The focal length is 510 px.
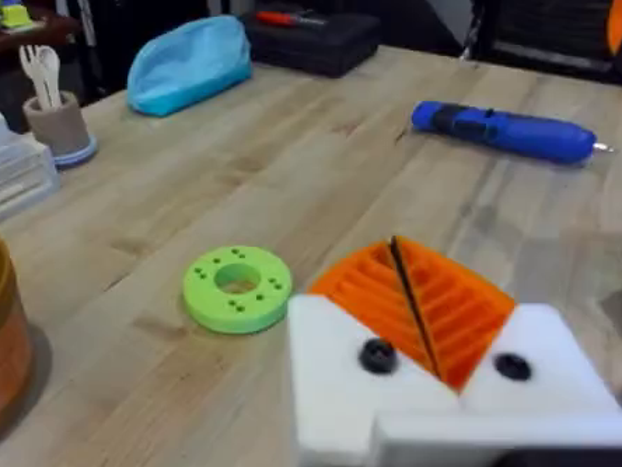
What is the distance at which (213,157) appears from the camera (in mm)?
603

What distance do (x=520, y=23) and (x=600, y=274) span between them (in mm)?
1440

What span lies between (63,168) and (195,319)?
30.3 cm

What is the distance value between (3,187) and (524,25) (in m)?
1.635

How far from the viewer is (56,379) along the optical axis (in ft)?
1.124

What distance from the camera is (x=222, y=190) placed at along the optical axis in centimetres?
54.7

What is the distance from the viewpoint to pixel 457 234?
1.650 feet

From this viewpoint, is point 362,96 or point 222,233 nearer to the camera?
point 222,233

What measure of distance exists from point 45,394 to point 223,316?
13.2cm

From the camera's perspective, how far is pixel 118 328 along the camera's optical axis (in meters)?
0.382

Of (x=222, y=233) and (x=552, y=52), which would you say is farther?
(x=552, y=52)

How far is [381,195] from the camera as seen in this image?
0.552 m

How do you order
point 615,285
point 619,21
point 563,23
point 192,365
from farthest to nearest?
point 563,23 > point 615,285 > point 192,365 > point 619,21

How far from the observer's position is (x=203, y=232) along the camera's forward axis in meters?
0.486

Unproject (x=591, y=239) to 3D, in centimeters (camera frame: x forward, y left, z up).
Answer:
(50.7, -26.3, -0.5)

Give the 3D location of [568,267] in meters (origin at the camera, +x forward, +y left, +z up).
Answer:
(0.472, -0.225, -0.030)

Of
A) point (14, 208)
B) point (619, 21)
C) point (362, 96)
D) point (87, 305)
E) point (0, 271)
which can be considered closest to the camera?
point (619, 21)

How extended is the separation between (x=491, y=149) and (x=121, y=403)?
51.5 cm

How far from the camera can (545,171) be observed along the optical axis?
1.995 ft

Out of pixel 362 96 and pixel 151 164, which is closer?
pixel 151 164

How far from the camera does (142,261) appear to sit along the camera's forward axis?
0.447m

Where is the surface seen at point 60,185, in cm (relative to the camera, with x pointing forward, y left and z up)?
(54.1, 27.6, 5.3)

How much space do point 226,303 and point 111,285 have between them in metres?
0.112
